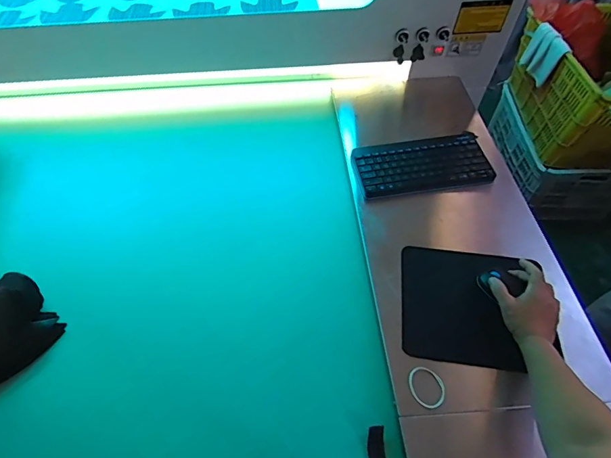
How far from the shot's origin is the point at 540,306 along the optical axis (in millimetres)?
654

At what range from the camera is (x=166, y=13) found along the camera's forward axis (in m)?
1.35

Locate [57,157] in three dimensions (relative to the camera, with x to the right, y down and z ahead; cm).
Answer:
(-59.5, -17.2, 91.6)

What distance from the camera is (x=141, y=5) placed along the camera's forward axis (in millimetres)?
1383

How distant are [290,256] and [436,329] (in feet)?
1.24

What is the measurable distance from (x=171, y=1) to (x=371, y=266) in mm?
1274

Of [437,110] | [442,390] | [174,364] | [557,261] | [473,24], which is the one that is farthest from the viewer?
[437,110]

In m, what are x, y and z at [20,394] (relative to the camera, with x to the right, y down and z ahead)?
(-0.513, 0.297, 0.692)

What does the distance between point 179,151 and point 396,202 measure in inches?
21.49

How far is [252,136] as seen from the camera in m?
0.99

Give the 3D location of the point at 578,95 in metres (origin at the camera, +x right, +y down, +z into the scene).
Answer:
(0.987, -0.484, 1.465)

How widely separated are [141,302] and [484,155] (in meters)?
0.83

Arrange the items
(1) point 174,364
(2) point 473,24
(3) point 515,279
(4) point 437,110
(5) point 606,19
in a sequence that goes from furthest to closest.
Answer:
(5) point 606,19 → (4) point 437,110 → (2) point 473,24 → (1) point 174,364 → (3) point 515,279

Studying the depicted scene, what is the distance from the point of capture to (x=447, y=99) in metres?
1.08

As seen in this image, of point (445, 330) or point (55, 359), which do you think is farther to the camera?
point (55, 359)

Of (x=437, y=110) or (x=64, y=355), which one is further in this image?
(x=437, y=110)

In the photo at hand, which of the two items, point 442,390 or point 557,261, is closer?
point 442,390

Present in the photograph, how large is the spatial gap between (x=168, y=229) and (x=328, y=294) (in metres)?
0.41

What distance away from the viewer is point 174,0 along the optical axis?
1.41 meters

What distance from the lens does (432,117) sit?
1.10 meters

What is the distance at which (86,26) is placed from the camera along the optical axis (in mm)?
1279

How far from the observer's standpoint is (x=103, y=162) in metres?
0.94

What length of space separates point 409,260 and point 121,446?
2.152 ft
